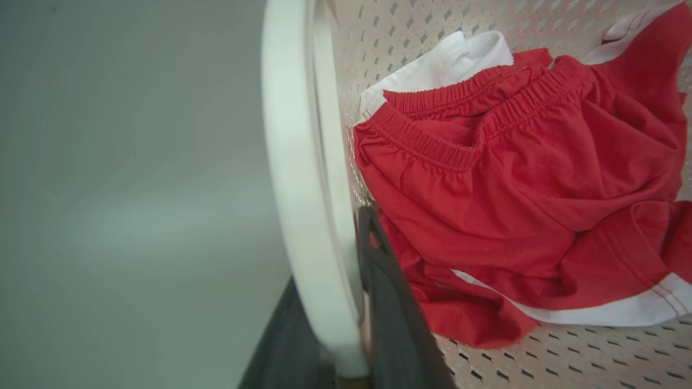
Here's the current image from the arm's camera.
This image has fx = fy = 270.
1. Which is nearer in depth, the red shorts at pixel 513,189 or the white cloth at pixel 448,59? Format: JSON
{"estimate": "red shorts"}
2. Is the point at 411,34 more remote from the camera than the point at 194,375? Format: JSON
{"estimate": false}
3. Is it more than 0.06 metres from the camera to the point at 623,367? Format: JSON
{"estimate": true}
